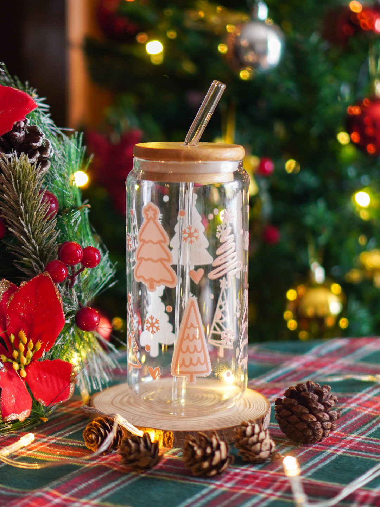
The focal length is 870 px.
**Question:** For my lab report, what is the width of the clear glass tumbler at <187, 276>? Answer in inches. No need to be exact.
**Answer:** 3

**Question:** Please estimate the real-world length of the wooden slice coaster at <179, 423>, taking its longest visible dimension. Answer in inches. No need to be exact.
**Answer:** 4

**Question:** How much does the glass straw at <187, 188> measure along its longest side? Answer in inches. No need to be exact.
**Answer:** 8

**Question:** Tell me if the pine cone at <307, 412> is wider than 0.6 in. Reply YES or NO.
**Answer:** YES

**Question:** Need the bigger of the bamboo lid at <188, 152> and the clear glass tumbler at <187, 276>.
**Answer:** clear glass tumbler

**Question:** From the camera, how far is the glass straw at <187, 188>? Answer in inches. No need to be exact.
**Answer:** 20

